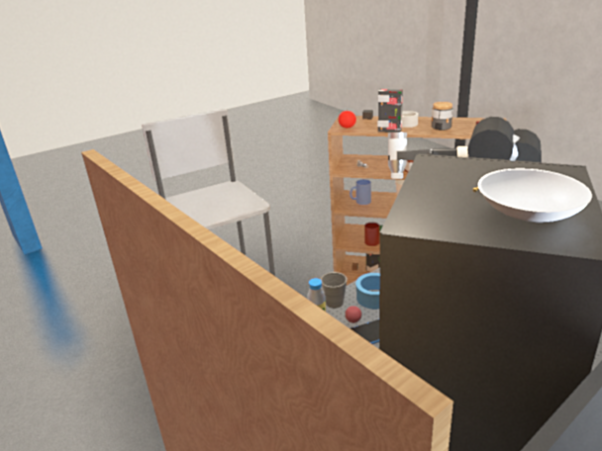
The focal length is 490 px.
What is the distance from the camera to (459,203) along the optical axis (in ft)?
2.48

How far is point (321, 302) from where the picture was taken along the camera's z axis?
1.19 meters

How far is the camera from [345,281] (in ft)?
4.22

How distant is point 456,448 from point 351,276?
175.1 centimetres

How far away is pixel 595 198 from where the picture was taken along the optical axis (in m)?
0.74

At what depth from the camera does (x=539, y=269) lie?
62.6cm

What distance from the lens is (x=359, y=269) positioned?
262.7cm

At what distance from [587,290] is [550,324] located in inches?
2.88

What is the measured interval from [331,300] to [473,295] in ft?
2.06

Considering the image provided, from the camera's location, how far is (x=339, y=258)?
101.10 inches

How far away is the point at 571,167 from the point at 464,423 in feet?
1.58

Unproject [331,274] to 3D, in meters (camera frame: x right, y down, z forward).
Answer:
(0.082, 0.131, 1.308)

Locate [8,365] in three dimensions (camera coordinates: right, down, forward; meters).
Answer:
(-1.249, 0.600, 2.198)

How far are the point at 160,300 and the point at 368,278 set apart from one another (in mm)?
704

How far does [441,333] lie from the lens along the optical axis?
2.393 ft

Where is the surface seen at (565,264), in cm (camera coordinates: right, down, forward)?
(33.8, 5.0, 61.0)

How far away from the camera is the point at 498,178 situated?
76.2cm

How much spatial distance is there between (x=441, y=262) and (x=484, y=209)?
0.13m
